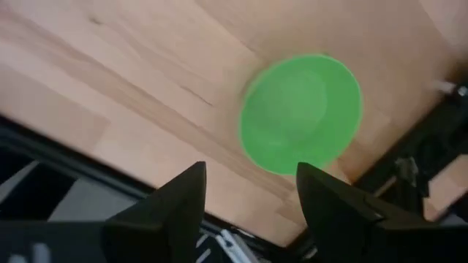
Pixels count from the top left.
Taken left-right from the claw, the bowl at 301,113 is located 6 centimeters to the right.
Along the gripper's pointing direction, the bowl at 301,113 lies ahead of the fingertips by 15 centimeters.
